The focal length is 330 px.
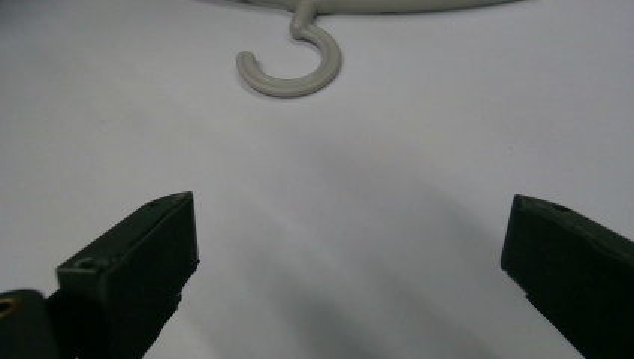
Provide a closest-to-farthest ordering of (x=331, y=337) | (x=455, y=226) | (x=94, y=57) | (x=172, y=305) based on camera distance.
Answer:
(x=172, y=305) < (x=331, y=337) < (x=455, y=226) < (x=94, y=57)

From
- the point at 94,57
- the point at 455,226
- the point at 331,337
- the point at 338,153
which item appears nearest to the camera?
the point at 331,337

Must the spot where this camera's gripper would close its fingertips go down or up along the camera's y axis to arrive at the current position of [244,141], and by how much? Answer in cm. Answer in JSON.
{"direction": "up", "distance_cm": 2.7}

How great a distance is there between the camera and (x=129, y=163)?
0.559ft

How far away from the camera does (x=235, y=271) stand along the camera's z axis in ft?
0.447

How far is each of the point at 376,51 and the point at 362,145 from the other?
78mm

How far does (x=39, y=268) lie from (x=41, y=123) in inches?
3.77

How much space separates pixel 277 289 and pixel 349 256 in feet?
0.107

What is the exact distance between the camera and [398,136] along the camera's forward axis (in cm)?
17.1

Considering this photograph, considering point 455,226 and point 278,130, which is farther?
point 278,130

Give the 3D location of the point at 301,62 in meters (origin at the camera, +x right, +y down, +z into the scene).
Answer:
(-0.010, -0.075, 0.207)

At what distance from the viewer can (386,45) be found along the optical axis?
21.1 centimetres

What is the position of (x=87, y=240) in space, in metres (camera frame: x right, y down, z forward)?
(-0.105, 0.028, 0.148)

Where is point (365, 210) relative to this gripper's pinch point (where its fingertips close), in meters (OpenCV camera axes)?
(0.014, 0.008, 0.036)

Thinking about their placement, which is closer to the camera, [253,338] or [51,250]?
[253,338]

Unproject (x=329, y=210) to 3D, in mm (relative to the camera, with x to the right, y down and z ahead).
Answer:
(6, 14, 150)

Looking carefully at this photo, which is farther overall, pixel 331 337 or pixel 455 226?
pixel 455 226

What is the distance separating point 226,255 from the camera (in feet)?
0.461

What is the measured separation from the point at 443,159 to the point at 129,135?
0.557 feet

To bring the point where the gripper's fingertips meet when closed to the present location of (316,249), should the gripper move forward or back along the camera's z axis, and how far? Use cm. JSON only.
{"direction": "forward", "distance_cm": 2.7}

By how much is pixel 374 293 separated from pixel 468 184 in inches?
2.74

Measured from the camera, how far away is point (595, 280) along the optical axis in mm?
65

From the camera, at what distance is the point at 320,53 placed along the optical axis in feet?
0.691

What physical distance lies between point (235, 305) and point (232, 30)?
0.188 m

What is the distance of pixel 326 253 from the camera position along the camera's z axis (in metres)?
0.138

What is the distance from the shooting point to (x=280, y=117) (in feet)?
0.598

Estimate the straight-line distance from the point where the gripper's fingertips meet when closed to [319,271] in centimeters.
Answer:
3.9
